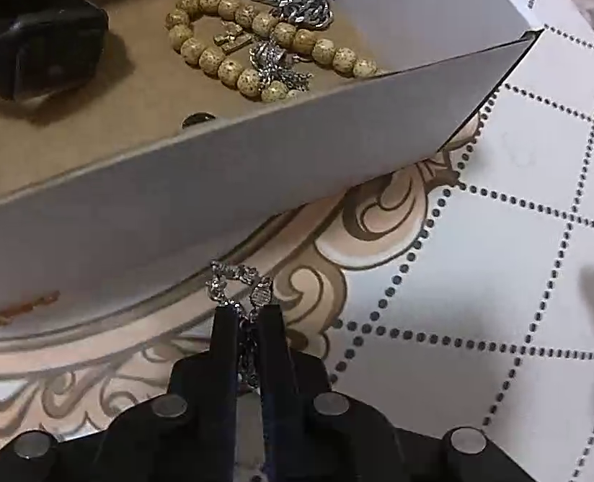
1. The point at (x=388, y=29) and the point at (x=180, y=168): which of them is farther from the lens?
the point at (x=388, y=29)
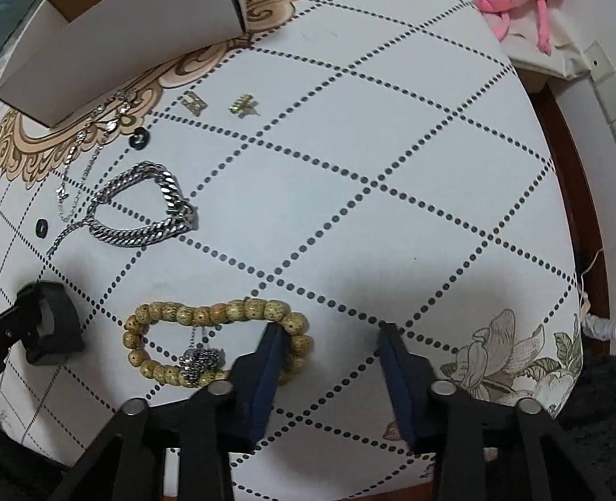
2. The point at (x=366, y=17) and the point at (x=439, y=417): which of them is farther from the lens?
the point at (x=366, y=17)
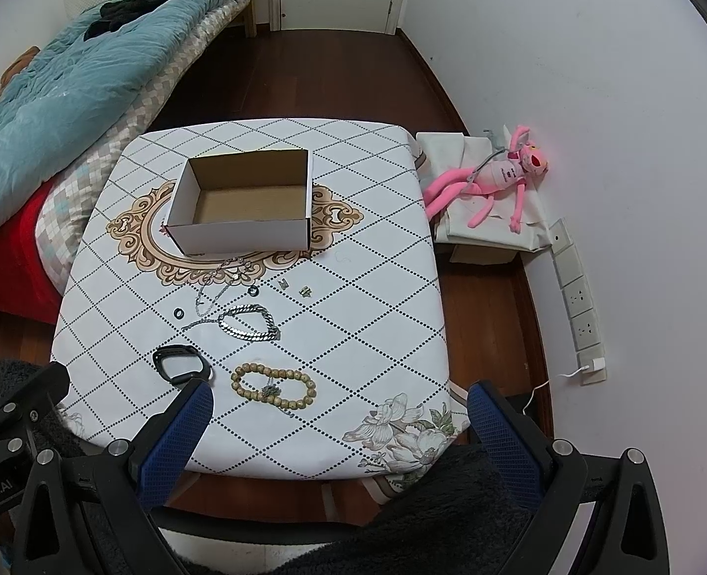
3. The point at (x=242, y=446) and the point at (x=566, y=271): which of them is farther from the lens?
the point at (x=566, y=271)
